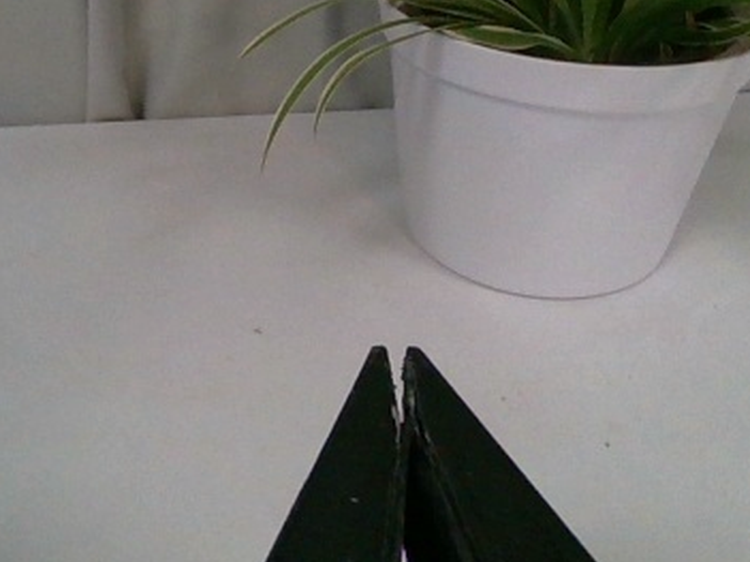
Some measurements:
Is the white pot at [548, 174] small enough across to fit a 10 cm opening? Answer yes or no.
No
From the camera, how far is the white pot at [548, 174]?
Approximately 37 cm
